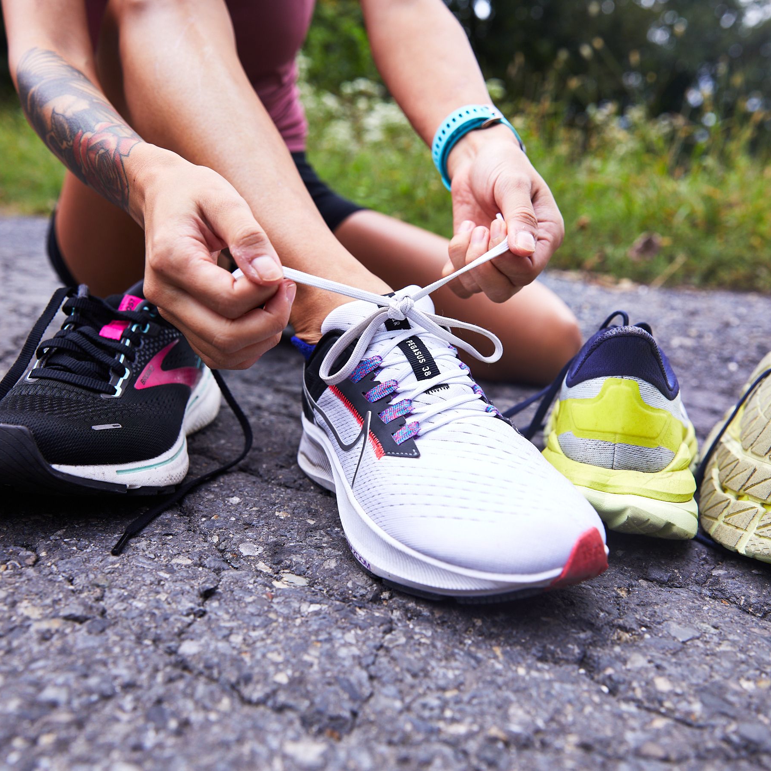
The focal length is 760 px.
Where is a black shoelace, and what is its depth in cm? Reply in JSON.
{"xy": [112, 364], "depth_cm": 40.9}
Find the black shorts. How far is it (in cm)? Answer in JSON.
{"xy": [307, 176], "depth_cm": 65.4}
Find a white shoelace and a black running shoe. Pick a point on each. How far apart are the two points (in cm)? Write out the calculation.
White shoelace: pixel (418, 325), depth ≈ 40.6 cm
Black running shoe: pixel (99, 407), depth ≈ 38.5 cm
Gap in the image plane ≈ 16.8 cm
Depth gap = 40.6 - 38.5 = 2.1 cm
Total distance = √(gap in the image plane² + depth gap²) = √(16.8² + 2.1²) = 16.9 cm
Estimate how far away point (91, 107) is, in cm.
42.3
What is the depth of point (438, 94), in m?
0.520
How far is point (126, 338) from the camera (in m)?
0.425
